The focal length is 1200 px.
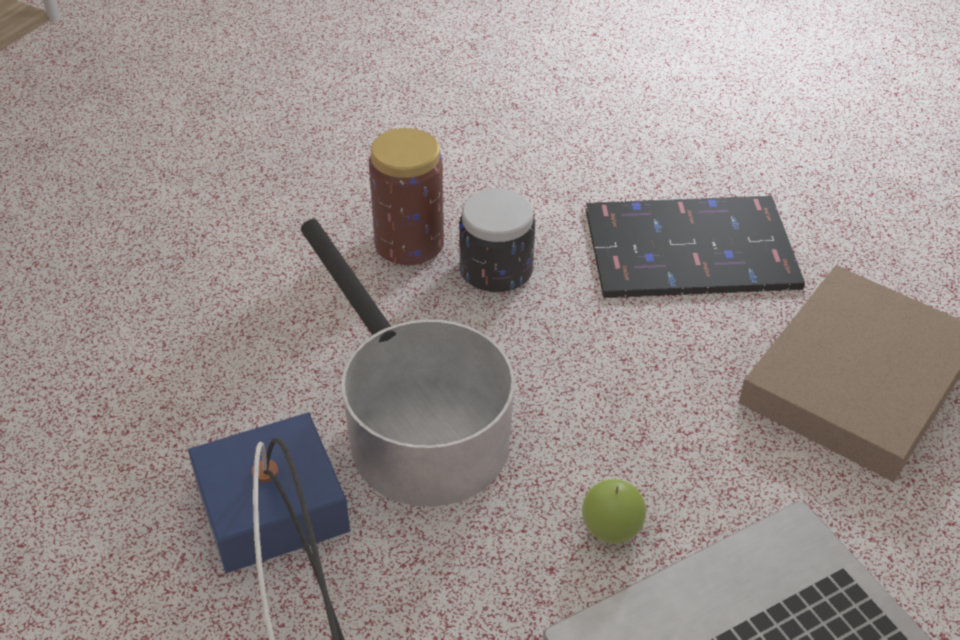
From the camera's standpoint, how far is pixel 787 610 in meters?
1.092

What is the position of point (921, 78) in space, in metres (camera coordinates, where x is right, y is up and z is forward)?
(0.638, 0.349, 1.730)

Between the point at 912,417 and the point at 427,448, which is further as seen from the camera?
the point at 912,417

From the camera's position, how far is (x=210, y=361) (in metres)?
1.324

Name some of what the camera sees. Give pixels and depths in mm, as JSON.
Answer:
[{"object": "book", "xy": [691, 247], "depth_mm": 1448}]

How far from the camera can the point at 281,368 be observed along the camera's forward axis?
131.7cm

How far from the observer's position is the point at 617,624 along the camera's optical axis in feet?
3.546

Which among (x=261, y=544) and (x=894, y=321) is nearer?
(x=261, y=544)

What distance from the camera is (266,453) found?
3.714 ft

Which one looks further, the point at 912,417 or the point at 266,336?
the point at 266,336

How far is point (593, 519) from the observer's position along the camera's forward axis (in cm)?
112.8

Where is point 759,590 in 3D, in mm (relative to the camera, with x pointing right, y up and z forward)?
(258, -250, 1107)

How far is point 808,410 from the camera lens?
122.8 centimetres

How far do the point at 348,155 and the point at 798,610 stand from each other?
83.7 cm

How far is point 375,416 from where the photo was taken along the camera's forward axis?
49.76 inches

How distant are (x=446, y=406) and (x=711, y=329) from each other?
0.323 meters

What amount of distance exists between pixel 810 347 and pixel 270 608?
62.7 centimetres

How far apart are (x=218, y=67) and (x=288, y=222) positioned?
1.227 feet
